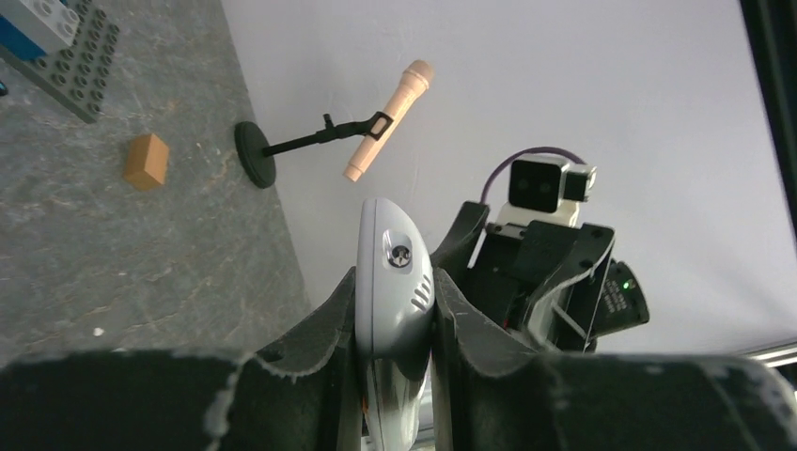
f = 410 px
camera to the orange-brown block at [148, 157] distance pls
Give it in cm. 38.1
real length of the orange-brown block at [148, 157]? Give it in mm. 55
